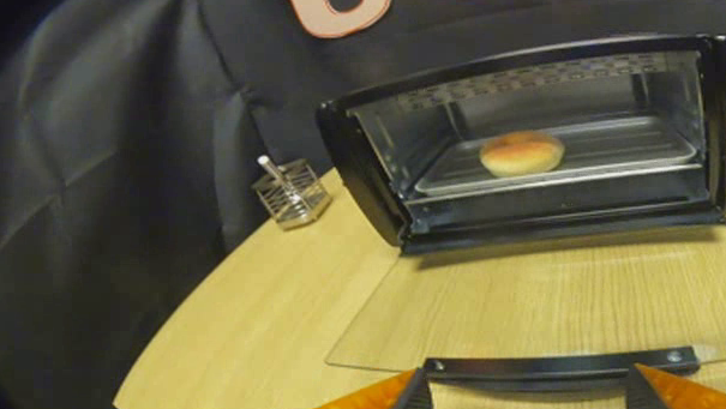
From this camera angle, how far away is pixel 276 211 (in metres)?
0.597

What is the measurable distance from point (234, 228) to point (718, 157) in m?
0.997

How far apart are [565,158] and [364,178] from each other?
0.166 metres

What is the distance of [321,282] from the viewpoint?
1.372 ft

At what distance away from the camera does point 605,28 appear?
0.549m

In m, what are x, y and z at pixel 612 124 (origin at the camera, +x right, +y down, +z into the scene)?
(0.240, -0.101, 0.328)

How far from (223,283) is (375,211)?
0.343 metres

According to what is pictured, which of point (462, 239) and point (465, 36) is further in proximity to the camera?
point (465, 36)

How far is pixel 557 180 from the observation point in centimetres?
26.0

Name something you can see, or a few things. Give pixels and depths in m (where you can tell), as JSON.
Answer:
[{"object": "round golden bun", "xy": [522, 154], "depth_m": 0.292}, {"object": "small wire holder", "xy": [293, 191]}, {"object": "black toaster oven", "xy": [574, 142]}, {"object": "dark handle bar", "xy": [562, 365], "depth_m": 0.166}]

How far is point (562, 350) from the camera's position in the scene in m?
0.191

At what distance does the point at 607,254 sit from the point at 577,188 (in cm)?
6.3

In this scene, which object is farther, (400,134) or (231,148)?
(231,148)

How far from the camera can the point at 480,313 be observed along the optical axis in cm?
26.0

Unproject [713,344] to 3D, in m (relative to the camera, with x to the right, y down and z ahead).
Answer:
(0.180, 0.087, 0.133)

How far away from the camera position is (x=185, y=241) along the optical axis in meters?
0.914

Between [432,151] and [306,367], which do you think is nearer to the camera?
[306,367]

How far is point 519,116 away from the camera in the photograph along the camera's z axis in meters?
0.415
